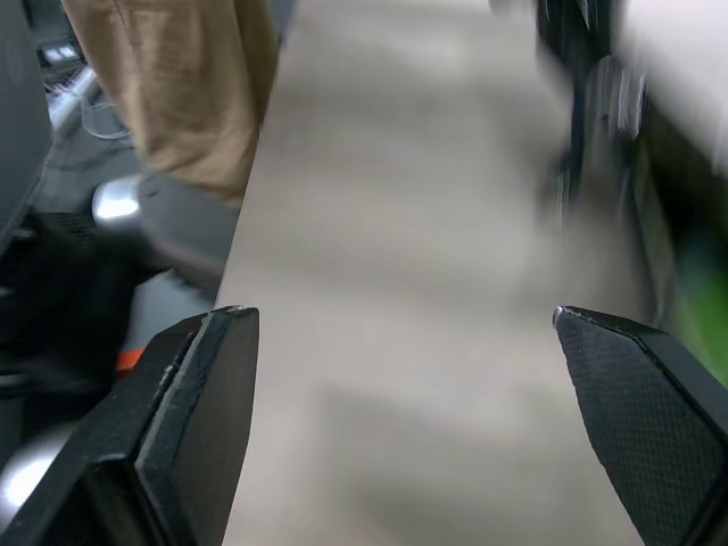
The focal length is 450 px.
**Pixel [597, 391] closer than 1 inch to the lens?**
Nope

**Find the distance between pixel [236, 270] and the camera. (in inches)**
7.7 inches

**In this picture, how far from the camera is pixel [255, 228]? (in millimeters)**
211 millimeters

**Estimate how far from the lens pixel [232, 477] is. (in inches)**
3.0 inches

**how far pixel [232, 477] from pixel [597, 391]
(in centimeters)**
6.9 centimeters

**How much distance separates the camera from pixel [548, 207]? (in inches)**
8.1 inches

